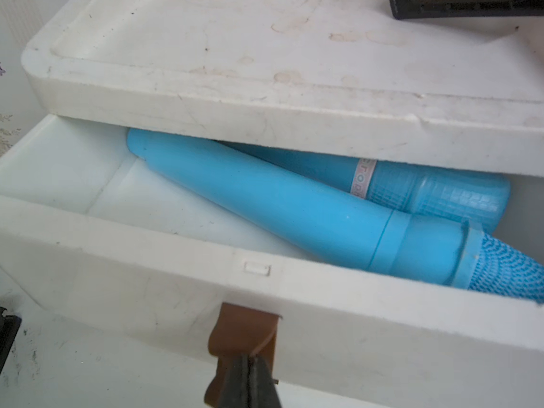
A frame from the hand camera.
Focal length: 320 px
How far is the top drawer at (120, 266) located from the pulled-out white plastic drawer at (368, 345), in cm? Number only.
8.9
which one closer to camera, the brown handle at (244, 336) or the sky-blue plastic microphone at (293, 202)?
brown handle
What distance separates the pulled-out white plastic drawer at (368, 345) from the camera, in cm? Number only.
11.1
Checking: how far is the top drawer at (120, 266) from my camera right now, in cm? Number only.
11.1
